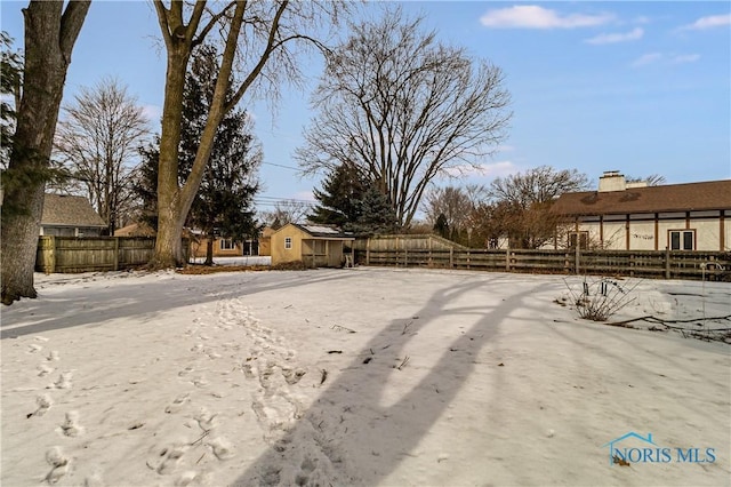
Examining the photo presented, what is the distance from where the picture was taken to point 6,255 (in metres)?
6.95

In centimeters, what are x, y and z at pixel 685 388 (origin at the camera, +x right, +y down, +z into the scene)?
(273, 123, 318)

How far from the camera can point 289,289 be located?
9742 millimetres

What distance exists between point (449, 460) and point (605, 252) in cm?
1617

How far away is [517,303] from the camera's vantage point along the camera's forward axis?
7348 millimetres

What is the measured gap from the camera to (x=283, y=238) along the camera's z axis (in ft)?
71.8

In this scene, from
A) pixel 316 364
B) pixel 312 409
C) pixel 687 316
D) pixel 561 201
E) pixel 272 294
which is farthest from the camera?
pixel 561 201

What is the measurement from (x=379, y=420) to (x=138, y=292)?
835cm

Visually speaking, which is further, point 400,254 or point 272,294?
point 400,254

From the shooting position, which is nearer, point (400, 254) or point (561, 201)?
point (400, 254)

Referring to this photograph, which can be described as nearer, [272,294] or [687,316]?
[687,316]

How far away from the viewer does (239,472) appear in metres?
2.08

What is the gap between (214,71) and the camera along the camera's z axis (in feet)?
65.6

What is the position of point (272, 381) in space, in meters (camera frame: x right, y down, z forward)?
(-0.86, 1.27, 3.44)

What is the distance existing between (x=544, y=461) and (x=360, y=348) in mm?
2544

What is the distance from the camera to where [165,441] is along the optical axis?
7.83ft

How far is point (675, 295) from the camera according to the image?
862 centimetres

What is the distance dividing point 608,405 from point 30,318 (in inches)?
304

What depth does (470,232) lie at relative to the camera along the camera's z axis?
21203mm

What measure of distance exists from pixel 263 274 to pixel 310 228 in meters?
7.45

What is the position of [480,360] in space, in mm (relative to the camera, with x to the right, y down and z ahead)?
(1207, 1231, 3920)

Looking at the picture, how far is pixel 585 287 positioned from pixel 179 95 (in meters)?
15.1

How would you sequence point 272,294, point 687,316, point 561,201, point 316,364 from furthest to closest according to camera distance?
point 561,201 → point 272,294 → point 687,316 → point 316,364
